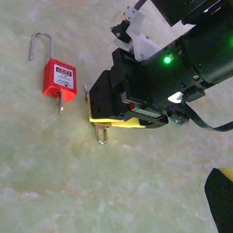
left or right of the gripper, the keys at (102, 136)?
right

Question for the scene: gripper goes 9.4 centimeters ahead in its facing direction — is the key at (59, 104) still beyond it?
yes

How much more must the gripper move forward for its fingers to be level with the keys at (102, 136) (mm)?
185 millimeters

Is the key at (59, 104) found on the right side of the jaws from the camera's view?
no

